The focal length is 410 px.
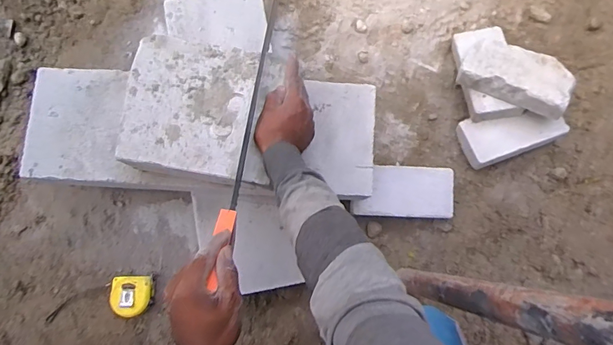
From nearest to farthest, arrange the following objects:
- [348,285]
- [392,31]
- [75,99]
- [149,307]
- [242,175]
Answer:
[348,285], [242,175], [75,99], [149,307], [392,31]

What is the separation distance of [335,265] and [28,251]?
707mm

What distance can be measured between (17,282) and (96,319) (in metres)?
0.173

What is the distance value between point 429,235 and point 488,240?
0.383 ft

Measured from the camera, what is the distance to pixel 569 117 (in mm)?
894

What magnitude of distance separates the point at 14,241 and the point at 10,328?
0.543 feet

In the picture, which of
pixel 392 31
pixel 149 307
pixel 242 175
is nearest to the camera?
pixel 242 175

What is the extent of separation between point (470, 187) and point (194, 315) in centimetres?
63.7

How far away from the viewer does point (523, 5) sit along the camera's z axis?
0.942m

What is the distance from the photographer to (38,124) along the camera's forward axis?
2.337ft

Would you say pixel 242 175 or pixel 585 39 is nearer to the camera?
pixel 242 175

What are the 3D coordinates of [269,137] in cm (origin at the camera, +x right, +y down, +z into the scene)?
(-5.0, -4.8, 57.0)

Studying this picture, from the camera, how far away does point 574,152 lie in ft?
2.854

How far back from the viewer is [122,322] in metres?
0.793

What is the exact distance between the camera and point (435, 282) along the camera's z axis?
600 millimetres

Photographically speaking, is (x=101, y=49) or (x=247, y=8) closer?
(x=247, y=8)

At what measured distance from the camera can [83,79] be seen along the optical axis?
72.6 centimetres

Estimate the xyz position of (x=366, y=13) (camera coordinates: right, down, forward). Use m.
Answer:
(0.133, -0.356, 0.928)

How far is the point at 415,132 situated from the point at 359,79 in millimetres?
168

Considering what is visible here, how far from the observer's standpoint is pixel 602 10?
0.953 m

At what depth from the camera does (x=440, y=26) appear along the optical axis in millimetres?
920

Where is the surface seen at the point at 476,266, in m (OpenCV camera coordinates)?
(0.340, 0.189, 0.833)

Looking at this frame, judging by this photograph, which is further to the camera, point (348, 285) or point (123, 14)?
point (123, 14)
